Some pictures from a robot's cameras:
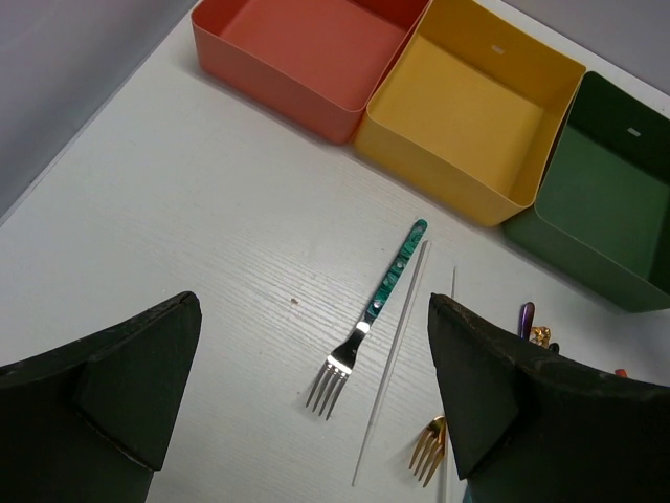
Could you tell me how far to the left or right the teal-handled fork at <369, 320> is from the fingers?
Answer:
Right 4.3cm
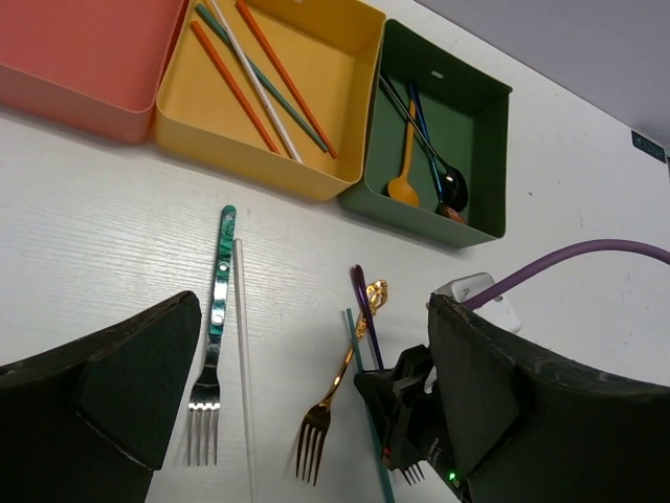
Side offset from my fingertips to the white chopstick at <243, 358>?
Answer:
Left 6.8cm
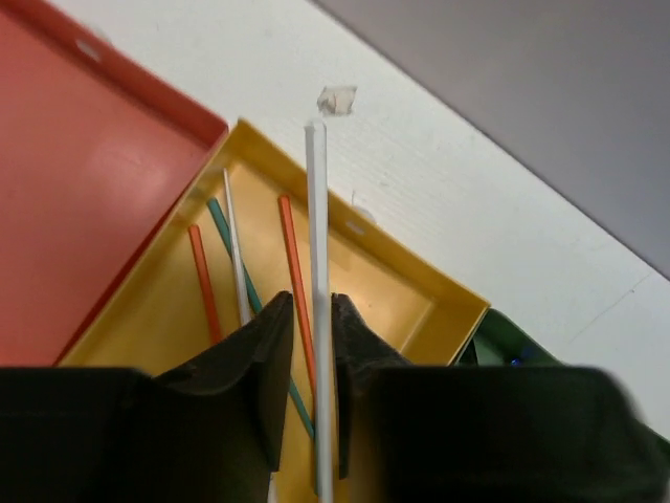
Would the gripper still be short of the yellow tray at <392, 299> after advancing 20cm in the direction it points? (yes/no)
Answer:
No
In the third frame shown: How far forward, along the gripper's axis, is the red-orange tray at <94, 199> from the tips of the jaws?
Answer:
10.9cm
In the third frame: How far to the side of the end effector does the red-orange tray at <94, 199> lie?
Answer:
Left 14.4cm
